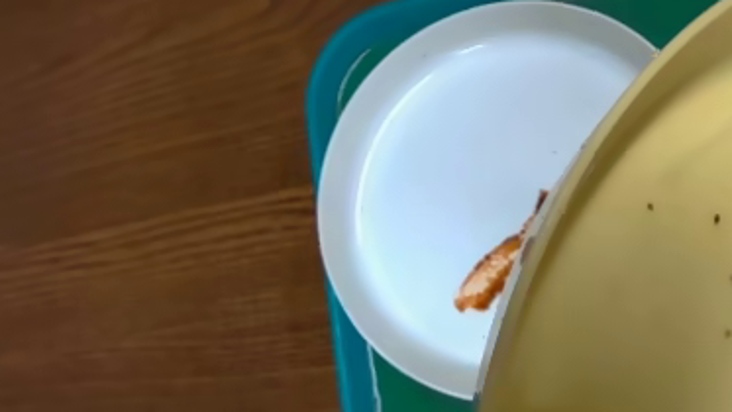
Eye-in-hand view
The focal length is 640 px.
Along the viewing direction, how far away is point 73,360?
That's 39.5 centimeters.
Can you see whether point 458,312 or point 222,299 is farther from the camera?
I think point 222,299.
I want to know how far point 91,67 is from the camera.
I'd estimate 43.5 centimeters.
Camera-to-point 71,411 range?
Maybe 38.9 centimeters.
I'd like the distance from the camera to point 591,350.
I'd estimate 10.3 centimeters.
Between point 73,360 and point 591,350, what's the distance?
Straight line: 36.2 centimeters.
